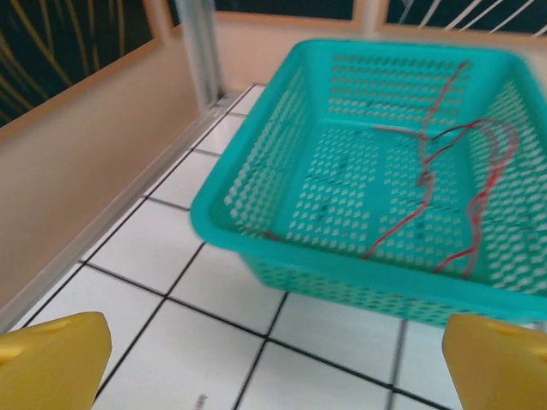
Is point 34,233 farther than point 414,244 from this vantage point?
Yes

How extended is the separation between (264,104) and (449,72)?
0.245 metres

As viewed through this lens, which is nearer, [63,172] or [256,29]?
[63,172]

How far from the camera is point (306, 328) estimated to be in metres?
0.277

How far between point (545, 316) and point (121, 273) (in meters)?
0.323

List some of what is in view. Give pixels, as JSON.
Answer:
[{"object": "teal basket", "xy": [256, 231]}]

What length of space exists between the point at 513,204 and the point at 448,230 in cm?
6.3

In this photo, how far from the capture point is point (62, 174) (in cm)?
38.1

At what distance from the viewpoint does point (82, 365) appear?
82mm

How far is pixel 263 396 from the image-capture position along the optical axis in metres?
0.243

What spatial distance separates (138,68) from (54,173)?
0.597ft

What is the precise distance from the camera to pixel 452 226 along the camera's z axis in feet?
1.119

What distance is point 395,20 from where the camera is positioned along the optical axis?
1.454 ft

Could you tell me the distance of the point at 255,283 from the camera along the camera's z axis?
0.310 metres

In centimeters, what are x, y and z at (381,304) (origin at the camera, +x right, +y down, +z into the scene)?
(8.1, 7.4, 25.3)

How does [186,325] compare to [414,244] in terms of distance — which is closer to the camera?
[186,325]

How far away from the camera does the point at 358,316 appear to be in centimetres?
28.3

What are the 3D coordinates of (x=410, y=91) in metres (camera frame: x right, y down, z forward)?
(0.176, -0.147, 0.437)
